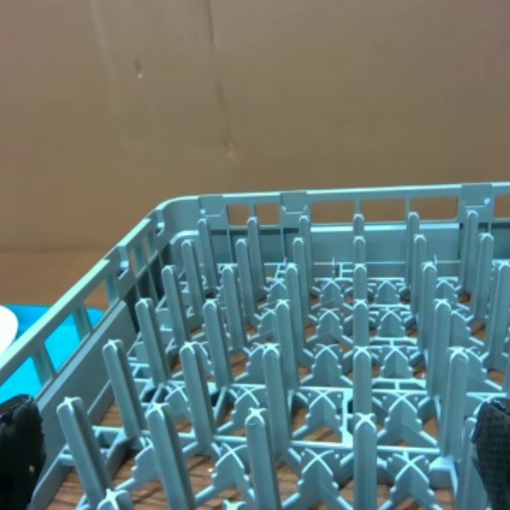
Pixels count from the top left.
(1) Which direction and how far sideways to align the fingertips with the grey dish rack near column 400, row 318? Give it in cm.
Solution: 12.9 cm right
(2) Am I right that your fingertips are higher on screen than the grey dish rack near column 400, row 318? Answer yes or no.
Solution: No
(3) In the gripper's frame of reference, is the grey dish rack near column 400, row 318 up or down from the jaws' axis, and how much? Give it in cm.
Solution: 16.1 cm down
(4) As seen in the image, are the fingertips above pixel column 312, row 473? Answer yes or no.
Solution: Yes
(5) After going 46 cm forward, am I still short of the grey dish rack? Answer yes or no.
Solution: No
